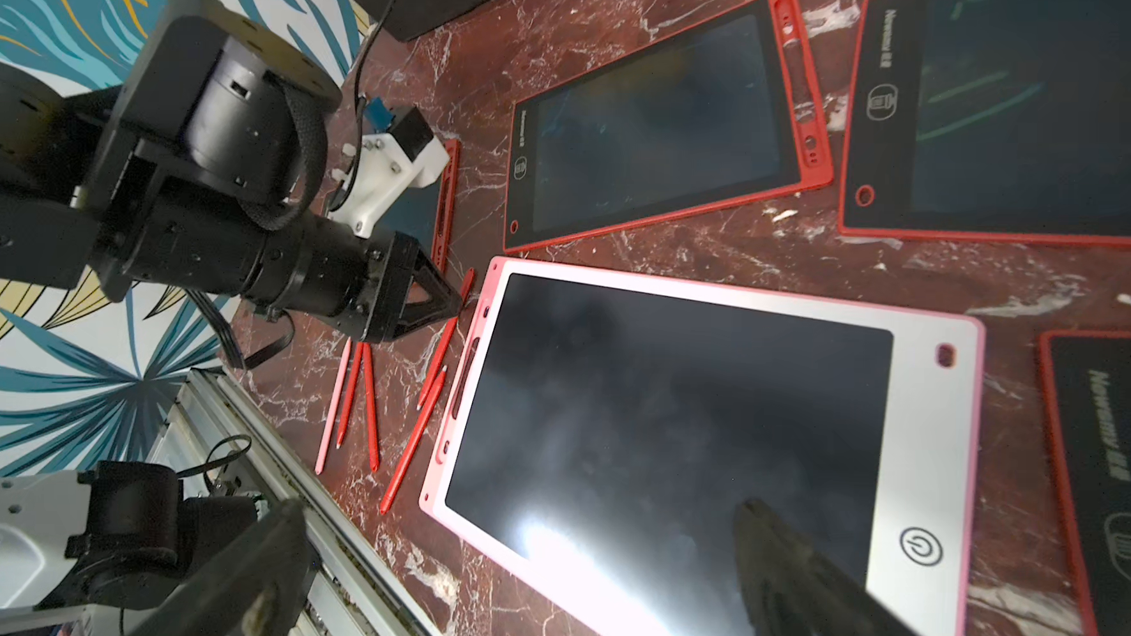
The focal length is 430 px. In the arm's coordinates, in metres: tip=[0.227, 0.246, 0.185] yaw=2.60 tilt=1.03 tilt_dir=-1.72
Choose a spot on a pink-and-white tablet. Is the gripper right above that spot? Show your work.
Pink-and-white tablet: at (648, 399)
Where the gripper would land: (694, 510)
Offset right in the picture ≈ -0.016 m
Offset up in the picture ≈ 0.054 m
Picture right, in the arm's axes = (cos(yaw), sin(yaw)) = (cos(2.60), sin(2.60)) = (-0.857, 0.516)
Picture up, in the arm's axes = (-sin(yaw), cos(yaw)) = (-0.516, -0.857)
Move = offset right · picture right + offset up · picture up = -0.016 · (-0.857, 0.516) + 0.054 · (-0.516, -0.857) = (-0.014, -0.055) m
Goal = tip + move = (0.227, 0.246) + (-0.014, -0.055) = (0.213, 0.191) m
Length of the move = √((-0.014)² + (-0.055)²) = 0.057 m
Lined up (within 0.02 m)? 0.057 ≥ 0.02, so no
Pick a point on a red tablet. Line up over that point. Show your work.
Red tablet: at (690, 128)
Where the gripper would land: (694, 510)
Offset right in the picture ≈ 0.037 m
Offset up in the picture ≈ 0.218 m
Picture right, in the arm's axes = (cos(yaw), sin(yaw)) = (cos(2.60), sin(2.60)) = (-0.857, 0.516)
Picture up, in the arm's axes = (-sin(yaw), cos(yaw)) = (-0.516, -0.857)
Move = offset right · picture right + offset up · picture up = 0.037 · (-0.857, 0.516) + 0.218 · (-0.516, -0.857) = (-0.144, -0.168) m
Goal = tip + move = (0.227, 0.246) + (-0.144, -0.168) = (0.083, 0.078) m
Length of the move = √((-0.144)² + (-0.168)²) = 0.221 m
Already lined up (within 0.02 m)? 0.221 ≥ 0.02, so no
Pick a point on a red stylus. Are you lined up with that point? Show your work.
Red stylus: at (371, 410)
Where the gripper would land: (694, 510)
Offset right in the picture ≈ -0.263 m
Offset up in the picture ≈ 0.071 m
Picture right, in the arm's axes = (cos(yaw), sin(yaw)) = (cos(2.60), sin(2.60)) = (-0.857, 0.516)
Picture up, in the arm's axes = (-sin(yaw), cos(yaw)) = (-0.516, -0.857)
Move = offset right · picture right + offset up · picture up = -0.263 · (-0.857, 0.516) + 0.071 · (-0.516, -0.857) = (0.189, -0.197) m
Goal = tip + move = (0.227, 0.246) + (0.189, -0.197) = (0.416, 0.049) m
Length of the move = √(0.189² + (-0.197)²) = 0.273 m
Lined up (within 0.02 m)? 0.273 ≥ 0.02, so no
